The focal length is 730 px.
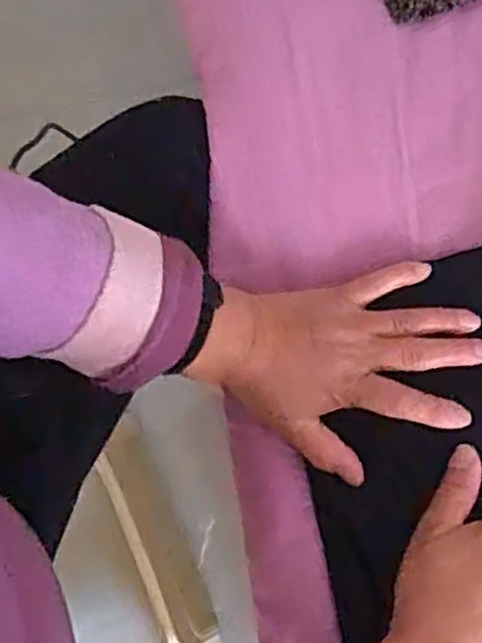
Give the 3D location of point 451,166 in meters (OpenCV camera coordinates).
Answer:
(0.143, -0.105, 0.478)

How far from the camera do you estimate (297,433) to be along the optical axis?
0.465 metres

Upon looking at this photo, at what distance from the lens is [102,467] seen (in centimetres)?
92.7

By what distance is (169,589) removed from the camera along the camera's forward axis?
36.03 inches

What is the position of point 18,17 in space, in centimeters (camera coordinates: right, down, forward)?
(-46.4, -64.0, 155.2)

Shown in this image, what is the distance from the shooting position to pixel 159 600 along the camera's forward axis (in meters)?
0.908

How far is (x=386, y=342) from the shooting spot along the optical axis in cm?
46.7

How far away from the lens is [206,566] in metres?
0.940

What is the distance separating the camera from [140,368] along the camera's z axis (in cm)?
41.8

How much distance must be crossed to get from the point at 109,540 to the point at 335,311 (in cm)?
58.2

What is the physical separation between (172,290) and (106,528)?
0.619 metres

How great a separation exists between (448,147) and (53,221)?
0.895ft

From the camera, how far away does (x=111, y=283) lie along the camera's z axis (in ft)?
1.227

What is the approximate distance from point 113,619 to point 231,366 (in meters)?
0.575

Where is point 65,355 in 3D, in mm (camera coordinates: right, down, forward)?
(-92, 17, 401)

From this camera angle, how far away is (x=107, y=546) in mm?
936
